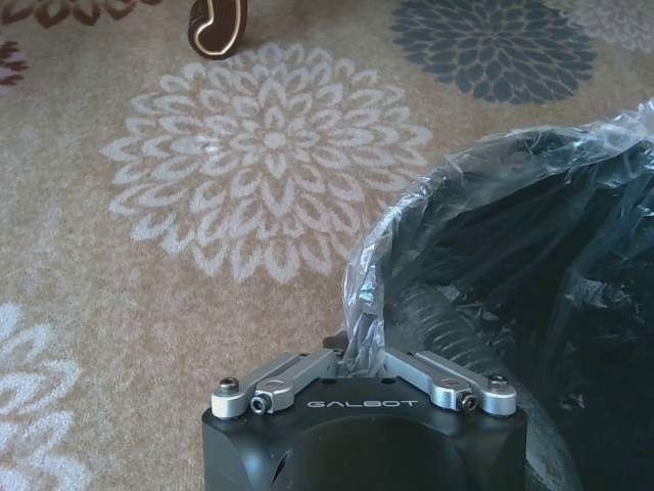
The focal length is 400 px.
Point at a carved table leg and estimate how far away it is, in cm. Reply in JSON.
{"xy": [217, 23], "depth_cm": 60.6}
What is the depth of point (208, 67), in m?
0.64
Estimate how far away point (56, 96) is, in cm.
58.4
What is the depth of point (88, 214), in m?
0.49
